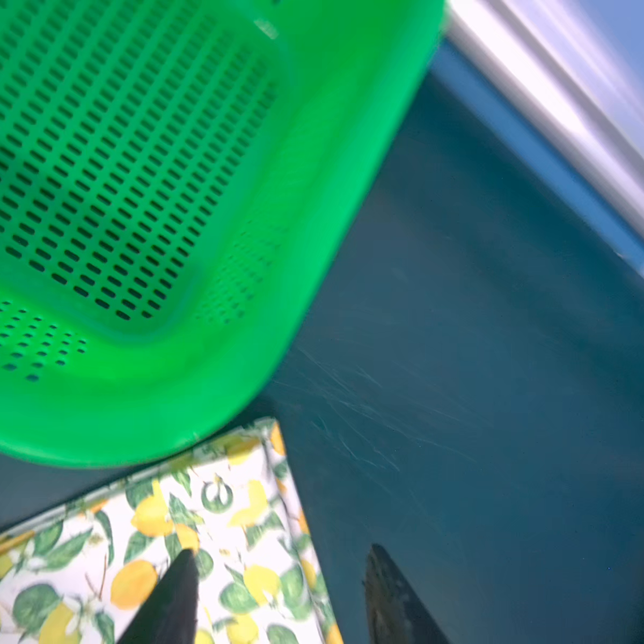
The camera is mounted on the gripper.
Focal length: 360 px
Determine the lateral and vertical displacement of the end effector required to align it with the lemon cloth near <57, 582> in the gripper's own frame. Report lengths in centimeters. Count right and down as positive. (-12, 11)
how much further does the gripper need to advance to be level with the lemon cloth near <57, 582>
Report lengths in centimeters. 5
